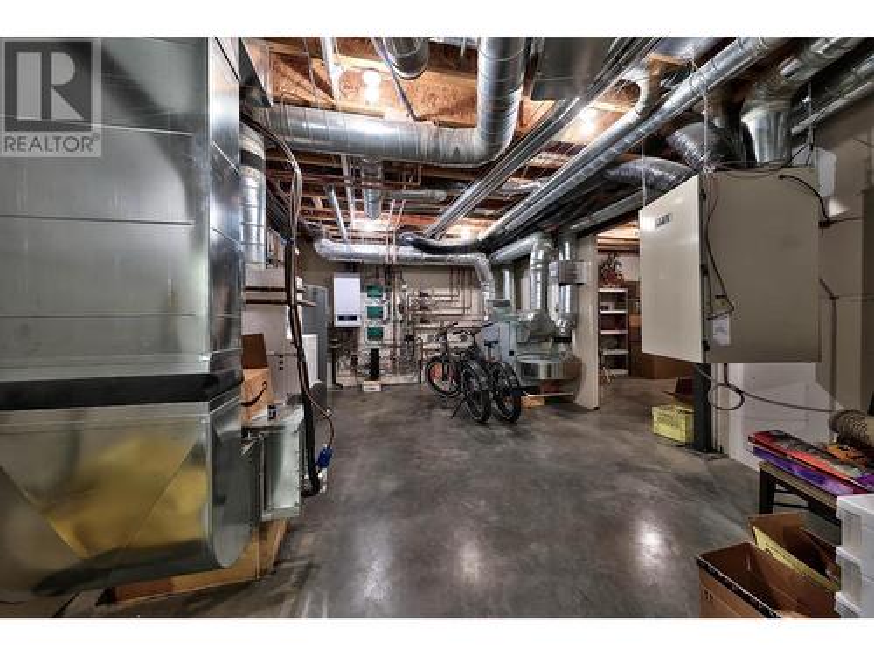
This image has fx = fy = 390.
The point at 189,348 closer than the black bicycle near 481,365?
yes
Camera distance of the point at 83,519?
about 112.6 cm
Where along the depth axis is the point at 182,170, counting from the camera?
about 118.4 cm
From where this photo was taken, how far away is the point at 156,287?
about 116.8 cm
